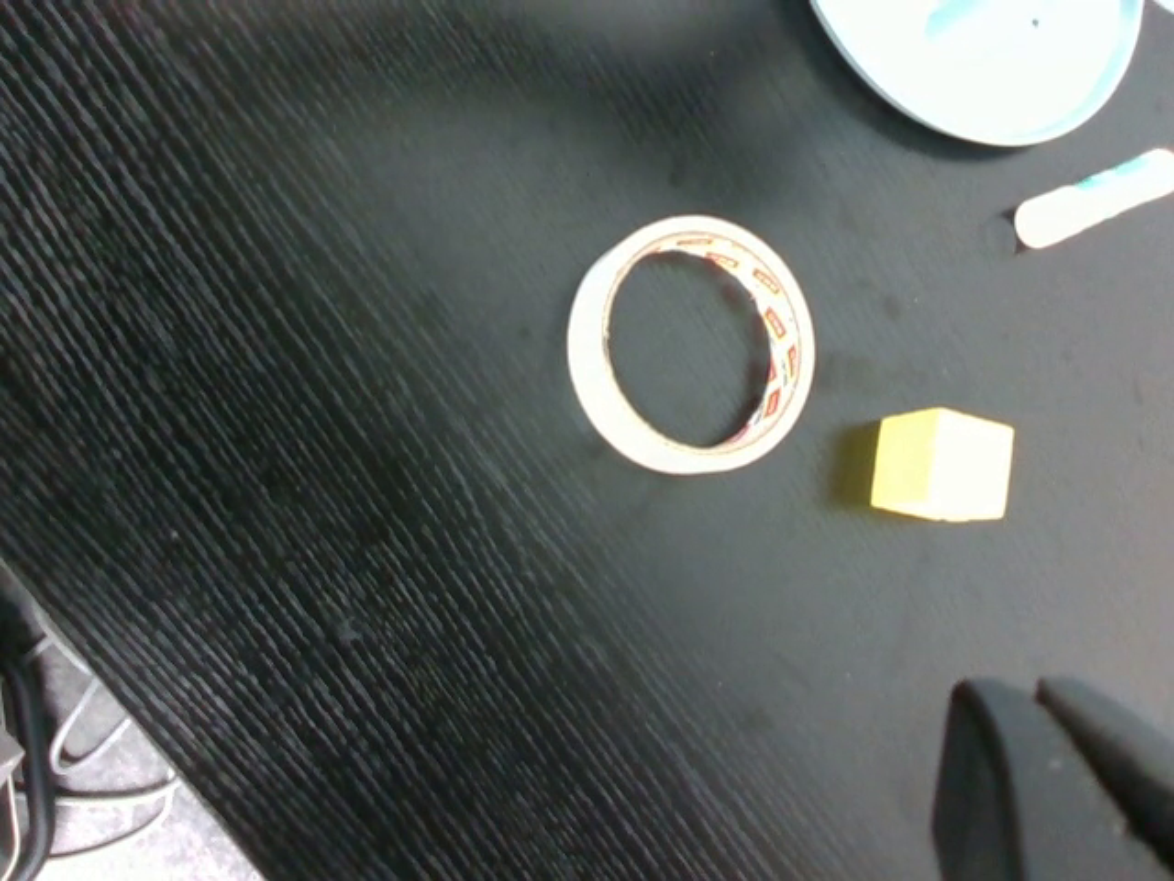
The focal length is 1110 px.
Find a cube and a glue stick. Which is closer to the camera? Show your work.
Cube: at (940, 465), depth ≈ 44.8 cm
Glue stick: at (1099, 200), depth ≈ 53.0 cm
Comparison: 44.8 < 53.0
Closer: cube
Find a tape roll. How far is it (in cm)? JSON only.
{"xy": [688, 342], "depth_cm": 45.3}
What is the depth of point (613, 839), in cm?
42.5
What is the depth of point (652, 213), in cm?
45.0
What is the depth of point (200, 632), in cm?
37.2
